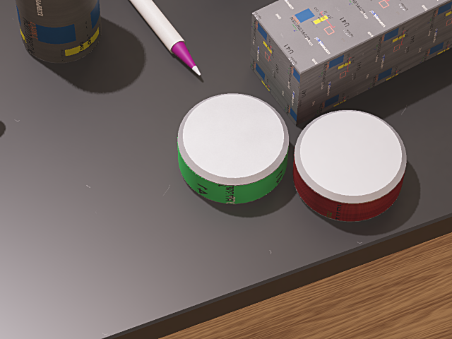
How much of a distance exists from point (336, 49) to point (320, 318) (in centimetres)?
93.2

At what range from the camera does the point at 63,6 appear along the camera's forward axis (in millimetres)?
1157

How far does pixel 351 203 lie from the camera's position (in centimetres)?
111.3

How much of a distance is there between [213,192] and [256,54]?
0.423 feet

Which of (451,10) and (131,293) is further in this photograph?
(451,10)

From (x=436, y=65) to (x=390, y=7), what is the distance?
3.27 inches

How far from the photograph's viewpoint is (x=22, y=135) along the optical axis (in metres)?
1.181

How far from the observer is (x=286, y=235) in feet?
3.719

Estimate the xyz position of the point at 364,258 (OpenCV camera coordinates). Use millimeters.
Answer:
(105, 68, 1144)

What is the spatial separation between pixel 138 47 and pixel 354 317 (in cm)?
88.6

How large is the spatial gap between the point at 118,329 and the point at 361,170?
8.54 inches

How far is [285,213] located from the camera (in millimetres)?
1144

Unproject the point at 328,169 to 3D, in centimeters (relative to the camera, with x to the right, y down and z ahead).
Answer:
(7.7, 0.0, 112.5)

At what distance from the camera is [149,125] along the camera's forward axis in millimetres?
1188

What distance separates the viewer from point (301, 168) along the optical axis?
112.7cm

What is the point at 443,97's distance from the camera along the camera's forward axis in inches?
47.49

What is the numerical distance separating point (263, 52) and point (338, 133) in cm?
9.2

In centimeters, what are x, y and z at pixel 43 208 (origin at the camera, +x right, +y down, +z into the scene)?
(-13.9, 3.0, 114.4)

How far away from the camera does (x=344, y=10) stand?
3.820 feet
